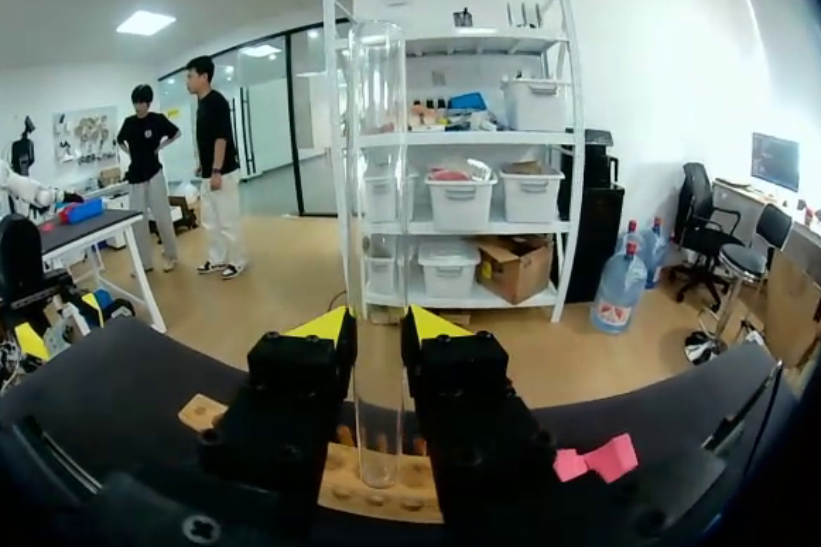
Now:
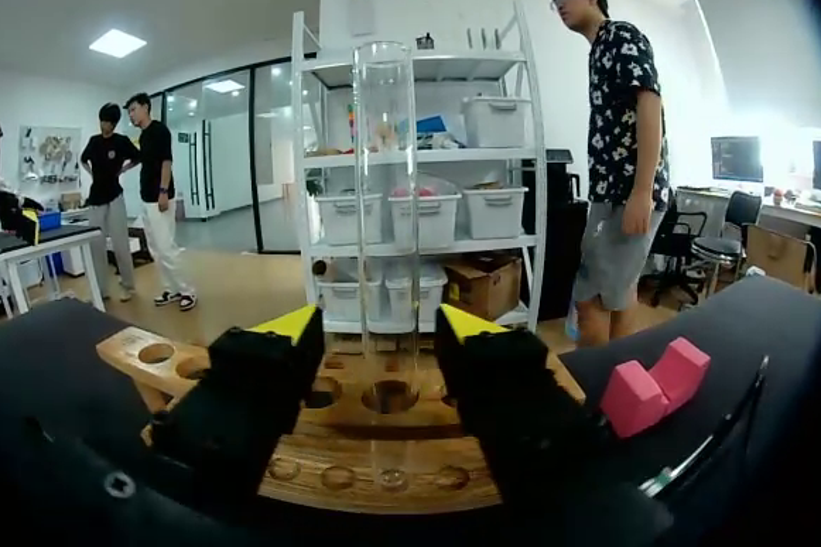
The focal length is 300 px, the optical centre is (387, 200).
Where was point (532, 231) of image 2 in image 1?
[566, 217]
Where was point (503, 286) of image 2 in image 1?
[533, 269]
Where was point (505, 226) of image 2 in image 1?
[539, 212]
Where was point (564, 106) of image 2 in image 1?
[607, 85]
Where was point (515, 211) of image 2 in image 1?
[549, 197]
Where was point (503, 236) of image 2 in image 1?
[537, 221]
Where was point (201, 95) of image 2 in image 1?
[237, 61]
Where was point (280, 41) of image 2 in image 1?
[313, 9]
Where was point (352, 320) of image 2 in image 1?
[386, 293]
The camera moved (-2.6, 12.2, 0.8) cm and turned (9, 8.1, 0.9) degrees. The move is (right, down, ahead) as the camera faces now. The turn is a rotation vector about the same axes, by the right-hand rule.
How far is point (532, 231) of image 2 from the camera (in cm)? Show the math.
In image 1: (566, 217)
Lens distortion: too large to triangulate
Depth: about 143.2 cm
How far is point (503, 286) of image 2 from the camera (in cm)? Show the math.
In image 1: (533, 269)
Lens distortion: too large to triangulate
Depth: about 134.0 cm
